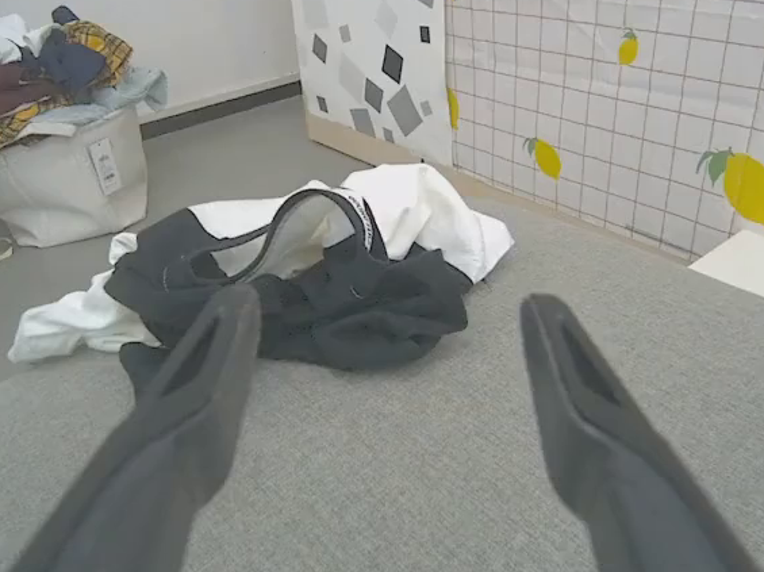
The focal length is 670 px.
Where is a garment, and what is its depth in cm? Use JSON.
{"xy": [361, 308], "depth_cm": 36.1}
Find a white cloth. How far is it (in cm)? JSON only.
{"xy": [415, 204], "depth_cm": 42.1}
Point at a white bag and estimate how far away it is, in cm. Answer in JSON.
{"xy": [61, 184], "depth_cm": 135.2}
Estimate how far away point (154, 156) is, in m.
1.85
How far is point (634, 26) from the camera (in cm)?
92.2
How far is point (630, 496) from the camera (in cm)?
7.5
